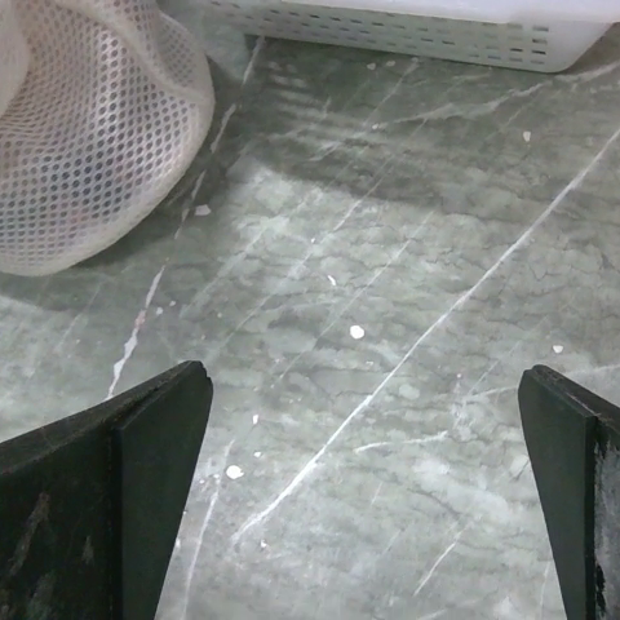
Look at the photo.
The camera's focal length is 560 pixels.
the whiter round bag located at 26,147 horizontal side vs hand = Left
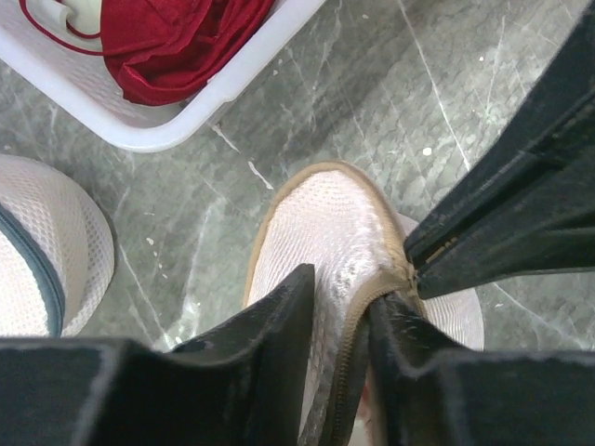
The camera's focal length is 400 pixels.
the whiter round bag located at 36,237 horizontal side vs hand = Left
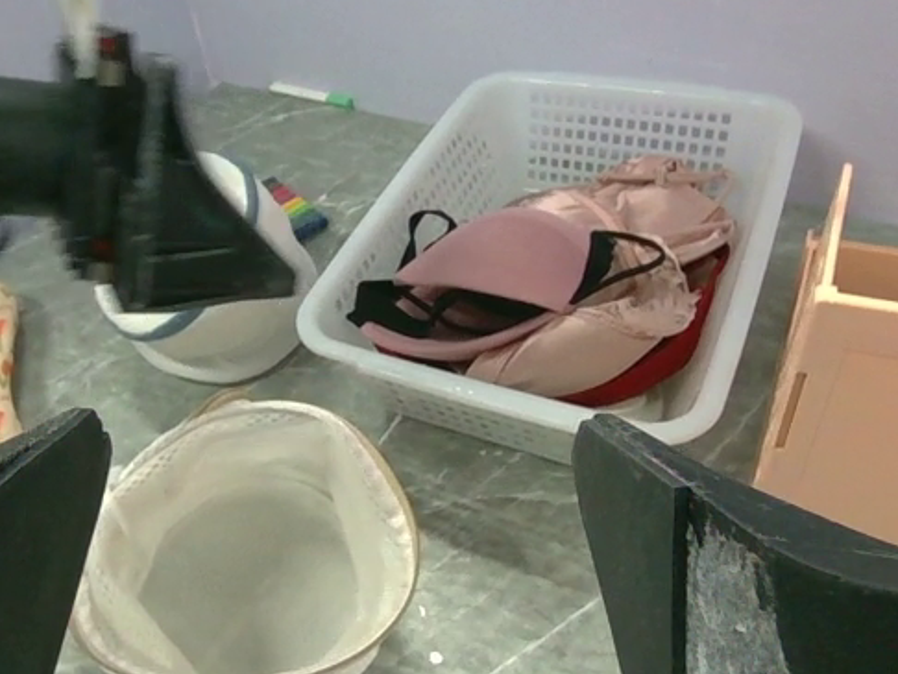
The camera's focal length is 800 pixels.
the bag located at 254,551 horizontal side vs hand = Left
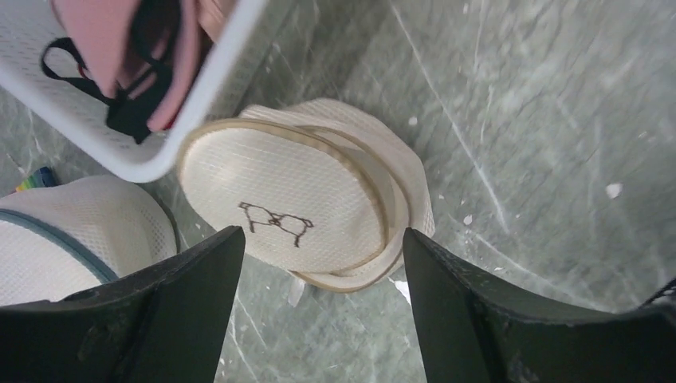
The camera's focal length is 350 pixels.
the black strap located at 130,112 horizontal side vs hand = Left
